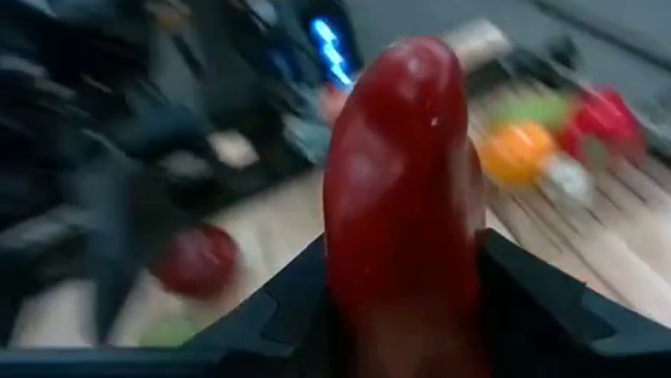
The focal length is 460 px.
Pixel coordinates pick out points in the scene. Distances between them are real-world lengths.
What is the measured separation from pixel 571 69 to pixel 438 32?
83.25 inches

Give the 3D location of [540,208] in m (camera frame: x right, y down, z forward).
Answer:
(0.209, 0.020, 0.458)

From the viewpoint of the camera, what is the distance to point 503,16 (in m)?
2.467

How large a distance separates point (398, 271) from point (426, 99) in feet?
0.092

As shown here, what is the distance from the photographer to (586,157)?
0.432 meters

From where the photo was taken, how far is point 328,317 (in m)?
0.078

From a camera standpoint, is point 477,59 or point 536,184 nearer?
point 536,184

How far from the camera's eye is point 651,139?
45.3 cm

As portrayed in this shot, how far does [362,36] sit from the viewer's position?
9.253ft

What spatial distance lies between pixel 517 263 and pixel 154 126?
18.9 cm

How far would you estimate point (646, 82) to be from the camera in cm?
173.2

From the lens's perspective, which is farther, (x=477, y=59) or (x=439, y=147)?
(x=477, y=59)

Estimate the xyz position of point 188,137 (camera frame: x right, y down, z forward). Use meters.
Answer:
(-0.071, -0.025, 0.234)

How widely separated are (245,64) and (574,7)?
94.64 inches

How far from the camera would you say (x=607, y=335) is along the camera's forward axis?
0.058 meters

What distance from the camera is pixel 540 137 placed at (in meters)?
0.454
